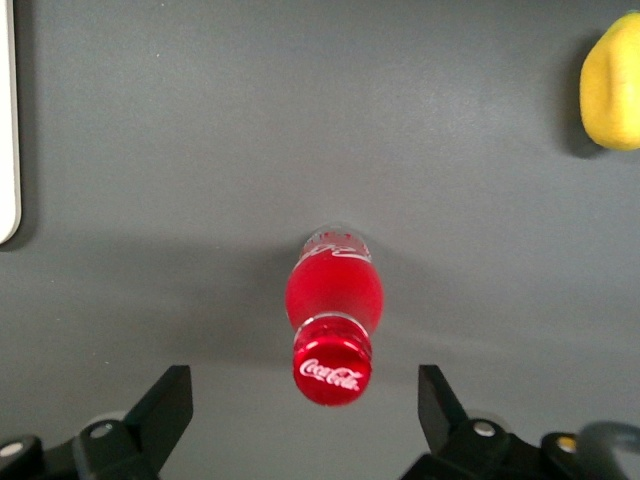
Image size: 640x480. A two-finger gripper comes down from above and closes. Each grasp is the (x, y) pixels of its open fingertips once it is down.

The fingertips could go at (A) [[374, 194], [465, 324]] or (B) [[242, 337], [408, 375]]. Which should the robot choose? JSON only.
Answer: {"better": "B", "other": "misses"}

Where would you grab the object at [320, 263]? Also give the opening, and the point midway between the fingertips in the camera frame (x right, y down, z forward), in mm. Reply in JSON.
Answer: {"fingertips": [[270, 317], [395, 317]], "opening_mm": 49, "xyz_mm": [3, 31, 153]}

